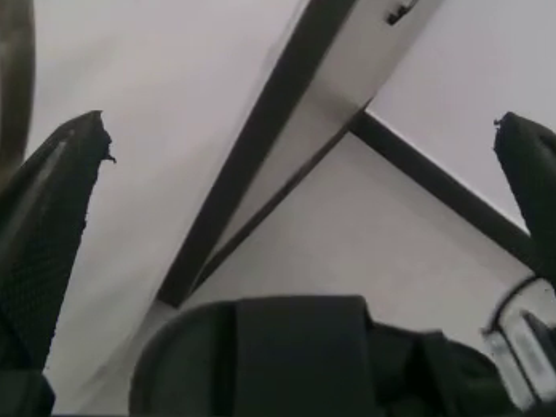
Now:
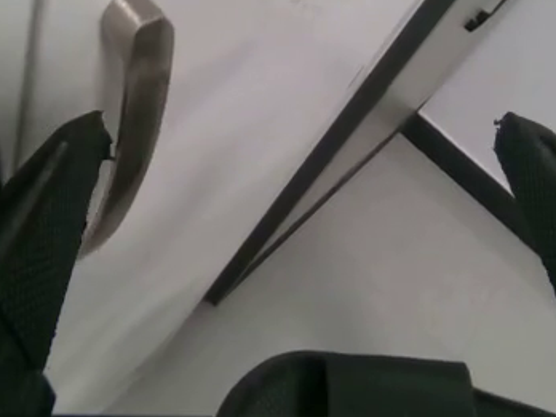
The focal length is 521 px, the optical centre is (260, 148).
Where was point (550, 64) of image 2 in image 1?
[485, 57]
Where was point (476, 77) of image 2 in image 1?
[419, 75]
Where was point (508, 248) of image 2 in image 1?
[466, 236]
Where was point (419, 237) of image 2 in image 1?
[378, 231]
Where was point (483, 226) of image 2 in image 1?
[440, 216]
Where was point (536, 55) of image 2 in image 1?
[471, 49]
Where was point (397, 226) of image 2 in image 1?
[355, 222]
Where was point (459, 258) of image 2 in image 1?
[418, 248]
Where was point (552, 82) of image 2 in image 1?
[488, 73]
